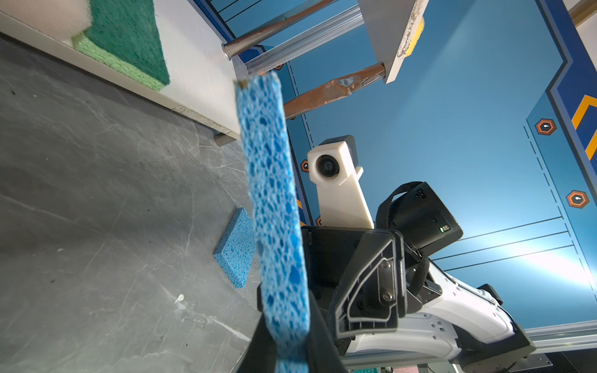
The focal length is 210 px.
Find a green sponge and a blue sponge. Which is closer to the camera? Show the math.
Green sponge: at (121, 39), depth ≈ 17.2 cm
Blue sponge: at (235, 250), depth ≈ 35.1 cm
Depths: 17.2 < 35.1
Closer: green sponge
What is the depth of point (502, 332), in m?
0.315
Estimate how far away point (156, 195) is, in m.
0.256
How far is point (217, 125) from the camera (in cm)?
31.8
